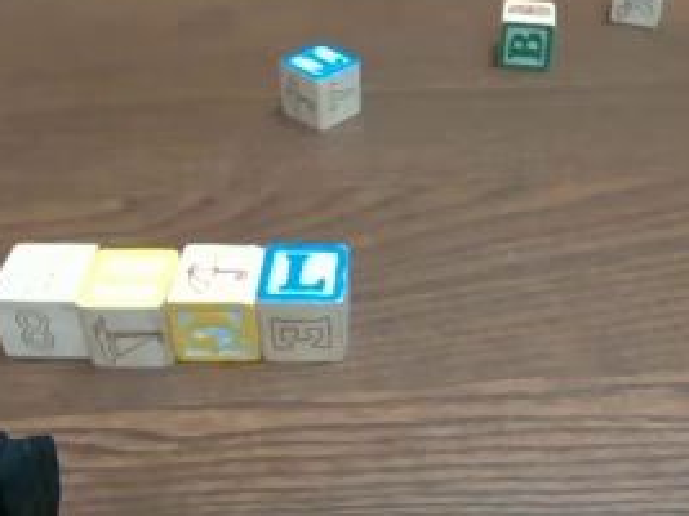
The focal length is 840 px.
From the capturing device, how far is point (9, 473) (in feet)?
0.313

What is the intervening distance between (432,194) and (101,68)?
220 mm

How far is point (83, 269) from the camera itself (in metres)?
0.304

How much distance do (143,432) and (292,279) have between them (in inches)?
2.70

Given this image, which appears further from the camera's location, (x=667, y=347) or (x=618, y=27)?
(x=618, y=27)

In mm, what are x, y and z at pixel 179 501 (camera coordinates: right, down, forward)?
(-49, 73, 266)

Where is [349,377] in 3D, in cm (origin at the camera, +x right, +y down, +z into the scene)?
(0.3, 4.1, 30.0)

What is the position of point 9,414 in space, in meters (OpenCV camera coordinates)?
(-0.110, 0.051, 0.295)

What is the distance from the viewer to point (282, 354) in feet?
0.995

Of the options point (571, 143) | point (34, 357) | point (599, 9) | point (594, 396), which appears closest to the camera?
point (594, 396)

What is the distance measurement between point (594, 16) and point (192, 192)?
290 mm

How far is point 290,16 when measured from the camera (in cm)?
52.9

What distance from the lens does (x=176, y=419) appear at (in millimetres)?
290

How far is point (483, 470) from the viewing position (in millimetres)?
268

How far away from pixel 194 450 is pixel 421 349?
3.35 inches

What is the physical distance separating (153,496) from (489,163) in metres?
0.214

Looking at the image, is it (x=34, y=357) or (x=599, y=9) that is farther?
(x=599, y=9)

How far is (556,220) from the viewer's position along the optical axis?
0.361 meters

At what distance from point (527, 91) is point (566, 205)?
0.102 m

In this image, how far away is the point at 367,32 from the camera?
1.671ft

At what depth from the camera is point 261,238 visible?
36.0 centimetres

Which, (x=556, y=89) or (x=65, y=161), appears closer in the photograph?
(x=65, y=161)

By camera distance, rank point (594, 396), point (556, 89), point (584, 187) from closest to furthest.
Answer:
point (594, 396) < point (584, 187) < point (556, 89)
